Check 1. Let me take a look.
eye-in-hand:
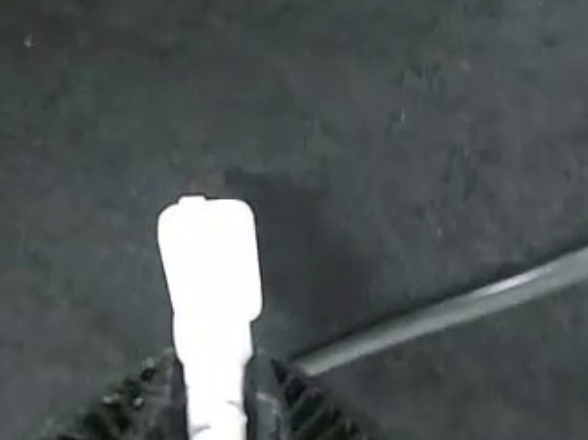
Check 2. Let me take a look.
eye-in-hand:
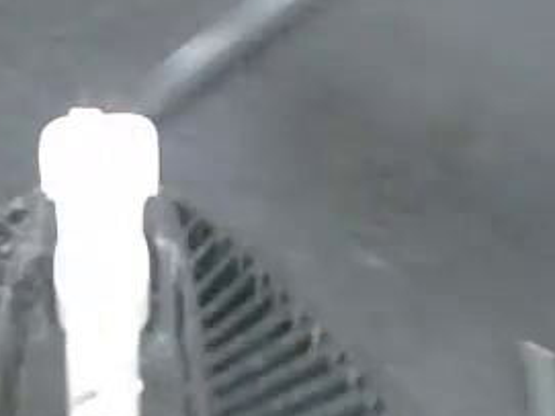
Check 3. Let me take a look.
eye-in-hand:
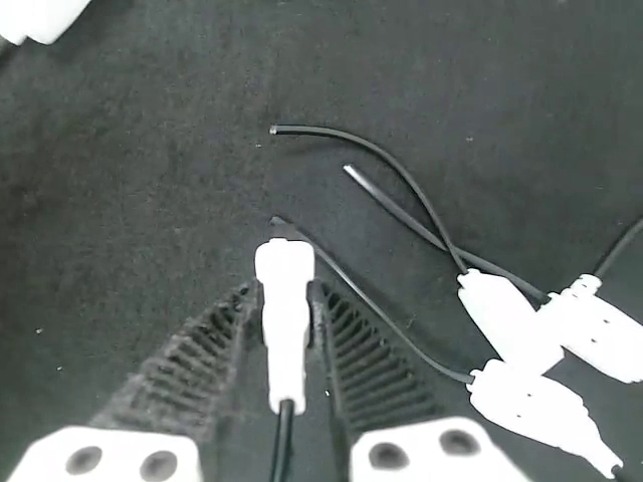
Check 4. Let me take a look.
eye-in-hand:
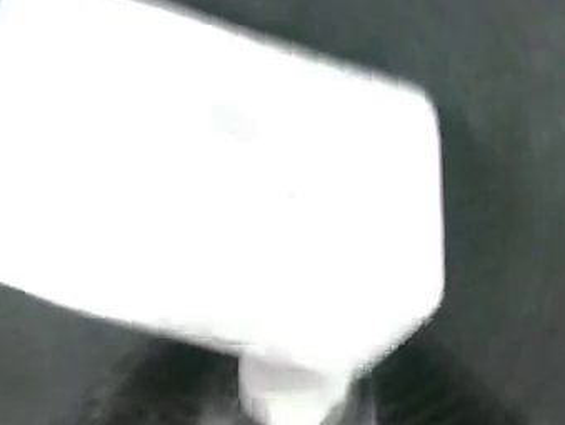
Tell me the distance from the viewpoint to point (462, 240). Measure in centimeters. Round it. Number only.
10
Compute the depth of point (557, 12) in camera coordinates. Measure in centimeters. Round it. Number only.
7
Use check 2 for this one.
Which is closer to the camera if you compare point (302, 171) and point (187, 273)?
point (187, 273)
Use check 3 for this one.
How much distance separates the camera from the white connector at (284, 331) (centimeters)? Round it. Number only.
12
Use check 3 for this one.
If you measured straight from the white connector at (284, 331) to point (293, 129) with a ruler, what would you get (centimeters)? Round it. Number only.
12
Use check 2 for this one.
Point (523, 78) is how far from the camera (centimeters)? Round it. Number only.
19
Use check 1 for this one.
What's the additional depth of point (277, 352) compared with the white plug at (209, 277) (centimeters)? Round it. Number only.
3
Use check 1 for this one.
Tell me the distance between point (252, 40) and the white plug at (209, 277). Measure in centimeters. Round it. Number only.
4
